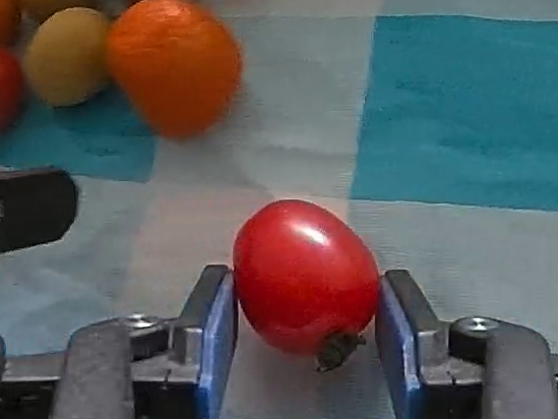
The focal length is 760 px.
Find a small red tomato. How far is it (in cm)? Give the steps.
Position in the image: (306, 277)
Edges: (244, 225), (362, 336)
Apparent size = sqrt((362 - 244)**2 + (336 - 225)**2) = 162 px
Real size ~ 3.0 cm
Depth = focal length * real size / apparent size = 760 * 3.0 / 162 = 14.1 cm
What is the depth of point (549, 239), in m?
0.17
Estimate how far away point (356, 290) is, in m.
0.13
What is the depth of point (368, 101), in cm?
20.1
